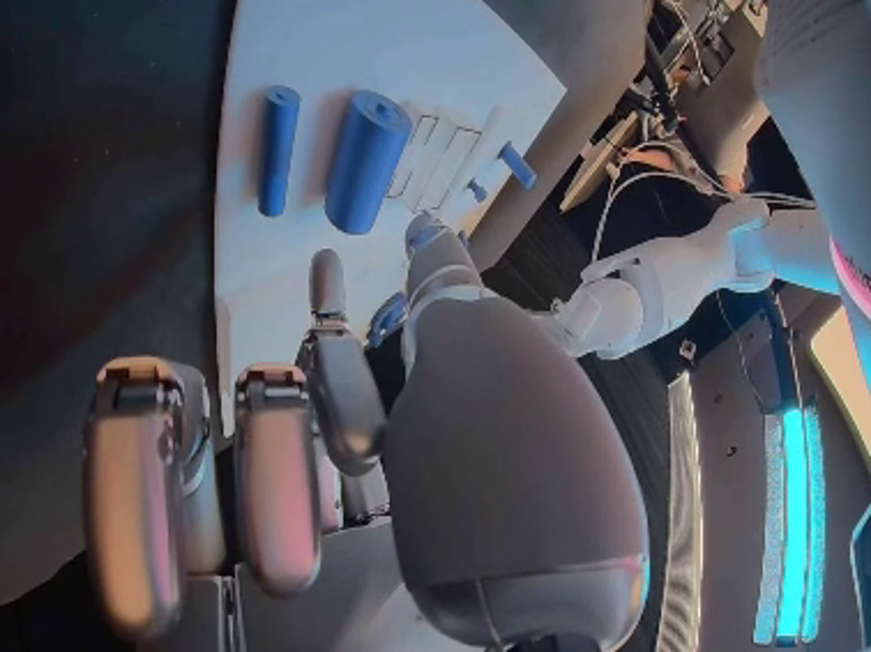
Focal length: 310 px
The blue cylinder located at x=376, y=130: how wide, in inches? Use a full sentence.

The real-world width of the blue cylinder located at x=376, y=130 is close to 1.2 inches.

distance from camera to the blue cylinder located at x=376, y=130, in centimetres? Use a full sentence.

The camera sees the blue cylinder located at x=376, y=130 at a depth of 13.1 centimetres.

